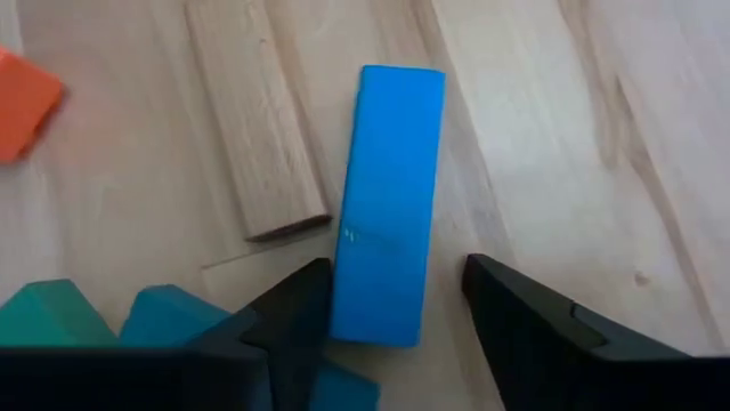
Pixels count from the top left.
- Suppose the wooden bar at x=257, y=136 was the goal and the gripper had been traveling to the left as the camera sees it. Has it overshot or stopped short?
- Stopped short
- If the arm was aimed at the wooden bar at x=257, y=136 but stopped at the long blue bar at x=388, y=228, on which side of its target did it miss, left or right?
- Right
